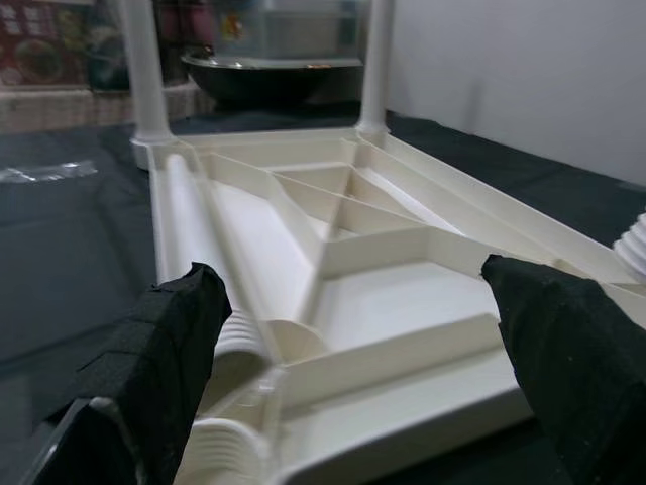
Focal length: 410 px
What's the as-the-crow-flies distance from the surface at (359, 238) to the surface at (20, 119)? Give it in m.
About 0.847 m

What distance separates the surface at (55, 79) from the camera? Give it in m.
About 0.871 m

Measure the straight-line distance from the surface at (55, 79) to the surface at (182, 45). Give it in m.
About 0.287 m

what's the real distance the surface at (369, 293) to the surface at (369, 286)
Give it in m.
About 0.010 m

From where this photo was taken, how far away is the surface at (369, 286)? Give it in m.
About 0.332 m

The surface at (182, 45) or the surface at (20, 119), which one's closer?
The surface at (20, 119)

Check whether the surface at (369, 293) lies at a greater depth than the surface at (33, 411). True or false?
True

